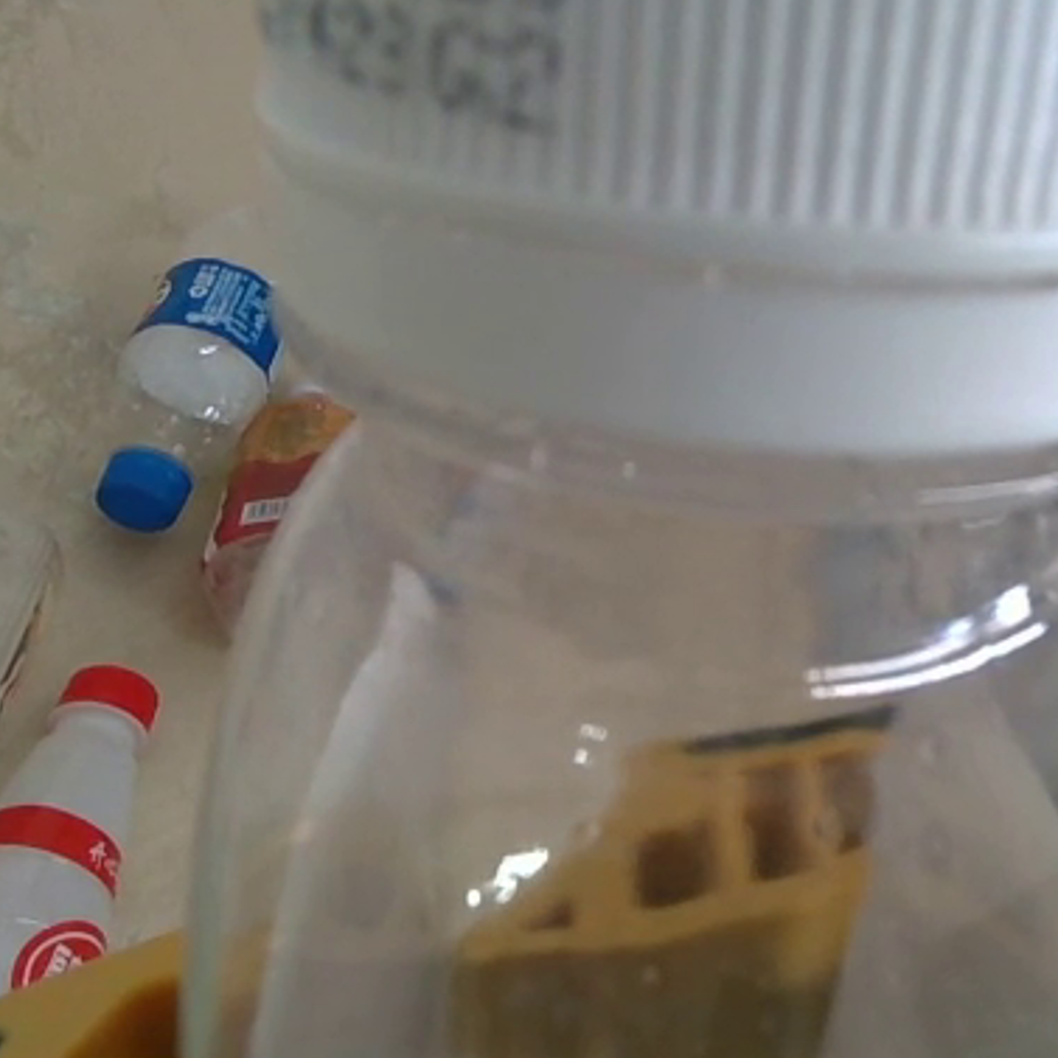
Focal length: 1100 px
<question>How far should the jaws open to grab the blue cap (centimetres)? A rough figure will do.</question>
<answer>3 cm.</answer>
<question>what depth is the red-capped white bottle at
I need it in centimetres. A rough figure will do.</question>
<answer>30 cm.</answer>
<question>Please tell me the depth of the blue cap as seen from the camera. I need it in centimetres. A rough figure will do.</question>
<answer>41 cm.</answer>
<question>Determine the distance from the red-capped white bottle at (x=15, y=910) to the blue cap at (x=141, y=492). I need it in centimetres. A rough figure will do.</question>
<answer>16 cm.</answer>
